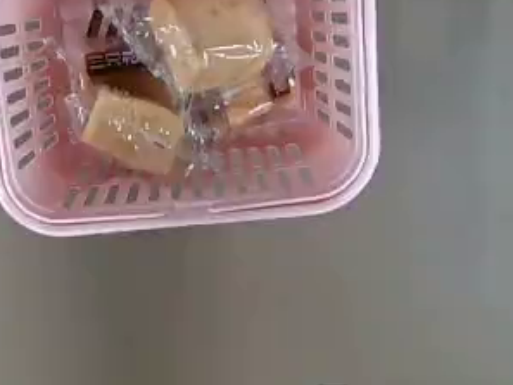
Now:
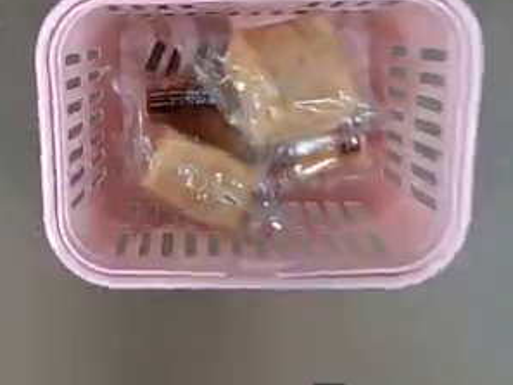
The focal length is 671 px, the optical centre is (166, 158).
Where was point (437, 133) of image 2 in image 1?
[348, 68]
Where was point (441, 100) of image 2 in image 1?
[347, 37]
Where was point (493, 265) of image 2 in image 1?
[430, 194]
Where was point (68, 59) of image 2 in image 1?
[1, 29]
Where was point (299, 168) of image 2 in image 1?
[231, 114]
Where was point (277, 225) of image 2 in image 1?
[214, 168]
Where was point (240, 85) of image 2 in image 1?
[158, 39]
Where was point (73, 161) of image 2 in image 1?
[15, 124]
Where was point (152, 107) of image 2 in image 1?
[92, 70]
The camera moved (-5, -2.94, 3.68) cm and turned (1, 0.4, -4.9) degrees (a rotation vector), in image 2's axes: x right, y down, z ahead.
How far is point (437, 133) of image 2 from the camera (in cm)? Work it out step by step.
Same point in image 1: (348, 68)
Lens distortion: small
With the camera's turn undone = (348, 68) rotated by (-1, -0.4, 4.9) degrees = (349, 96)
Disparity in x = 349 - 437 = -88 px
Pixels from centre = 349 - 166 = 183 px
Depth = (focal length * move right - pixels from centre * move ahead) / disparity = (671 * (-5) - 183 * 3.68) / (-88) = (-3355 - 673.44) / (-88) = -4028.44 / (-88) = 45.8 cm
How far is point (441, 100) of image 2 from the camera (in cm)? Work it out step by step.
Same point in image 1: (347, 37)
Lens distortion: small
With the camera's turn undone = (347, 37) rotated by (-1, -0.4, 4.9) degrees = (351, 65)
Disparity in x = 351 - 441 = -90 px
Pixels from centre = 351 - 166 = 185 px
Depth = (focal length * move right - pixels from centre * move ahead) / disparity = (671 * (-5) - 185 * 3.68) / (-90) = (-3355 - 680.8) / (-90) = -4035.8 / (-90) = 44.8 cm
